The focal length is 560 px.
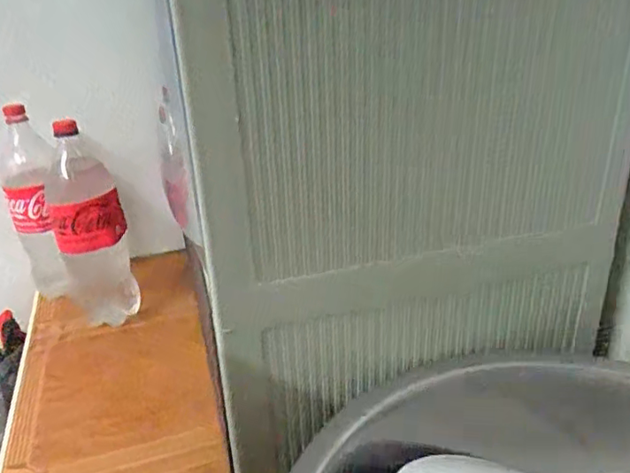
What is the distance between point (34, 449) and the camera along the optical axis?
24.53 inches

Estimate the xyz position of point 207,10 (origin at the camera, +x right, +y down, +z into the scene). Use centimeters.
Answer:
(-6.9, -14.5, 35.8)

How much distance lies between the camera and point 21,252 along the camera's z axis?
881 mm

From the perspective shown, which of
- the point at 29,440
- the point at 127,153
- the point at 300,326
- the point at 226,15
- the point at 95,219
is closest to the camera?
the point at 226,15

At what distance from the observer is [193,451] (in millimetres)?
616

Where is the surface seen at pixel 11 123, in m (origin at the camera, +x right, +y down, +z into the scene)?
(-0.453, -0.168, 0.832)

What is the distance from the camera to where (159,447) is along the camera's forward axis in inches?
24.28

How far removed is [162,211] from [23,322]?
28.5 cm

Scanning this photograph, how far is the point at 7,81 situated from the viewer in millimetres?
834

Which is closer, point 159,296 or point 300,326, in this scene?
point 300,326

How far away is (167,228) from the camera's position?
0.97 meters

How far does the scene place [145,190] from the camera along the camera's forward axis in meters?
0.95

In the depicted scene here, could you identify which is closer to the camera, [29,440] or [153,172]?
[29,440]

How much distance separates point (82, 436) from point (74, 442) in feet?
0.04

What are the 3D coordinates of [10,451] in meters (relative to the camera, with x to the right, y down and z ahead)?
(-0.341, 0.240, 0.625)

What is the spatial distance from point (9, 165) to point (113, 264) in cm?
22.0

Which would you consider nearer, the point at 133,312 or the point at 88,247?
the point at 88,247

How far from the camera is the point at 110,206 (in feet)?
2.56

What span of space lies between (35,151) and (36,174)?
0.120ft

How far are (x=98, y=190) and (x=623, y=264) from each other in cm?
65.5

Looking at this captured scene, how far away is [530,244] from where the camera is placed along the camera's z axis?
0.45 m

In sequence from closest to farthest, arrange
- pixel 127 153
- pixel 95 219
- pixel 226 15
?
pixel 226 15 → pixel 95 219 → pixel 127 153

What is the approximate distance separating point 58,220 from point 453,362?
58.3 centimetres
